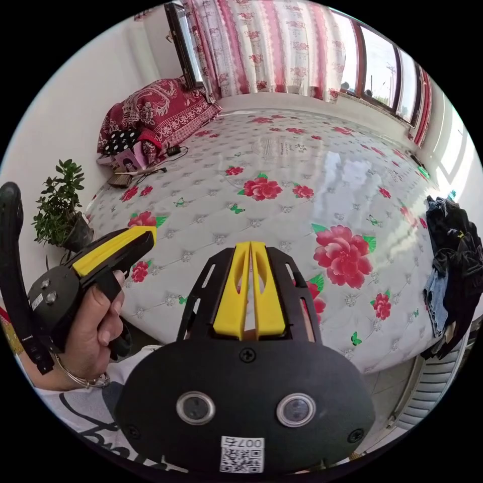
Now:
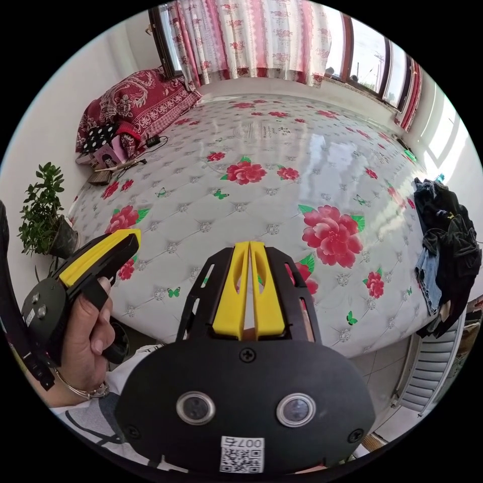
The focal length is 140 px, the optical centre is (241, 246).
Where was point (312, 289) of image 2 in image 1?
[319, 307]
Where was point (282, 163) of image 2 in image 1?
[297, 181]
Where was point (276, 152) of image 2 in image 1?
[293, 170]
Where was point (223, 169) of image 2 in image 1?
[240, 184]
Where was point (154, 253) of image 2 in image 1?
[168, 260]
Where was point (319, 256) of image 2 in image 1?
[329, 276]
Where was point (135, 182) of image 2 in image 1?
[154, 189]
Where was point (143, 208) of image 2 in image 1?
[161, 215]
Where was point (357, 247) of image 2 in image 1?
[367, 268]
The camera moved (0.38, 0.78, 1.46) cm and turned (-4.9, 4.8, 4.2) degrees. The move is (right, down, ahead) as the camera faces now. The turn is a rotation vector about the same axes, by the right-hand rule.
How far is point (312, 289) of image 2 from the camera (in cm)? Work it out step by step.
Same point in image 1: (319, 307)
Lens distortion: too large to triangulate
Depth ≈ 33.5 cm
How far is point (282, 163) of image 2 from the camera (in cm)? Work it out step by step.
Same point in image 1: (297, 181)
Lens distortion: too large to triangulate
Depth ≈ 53.7 cm
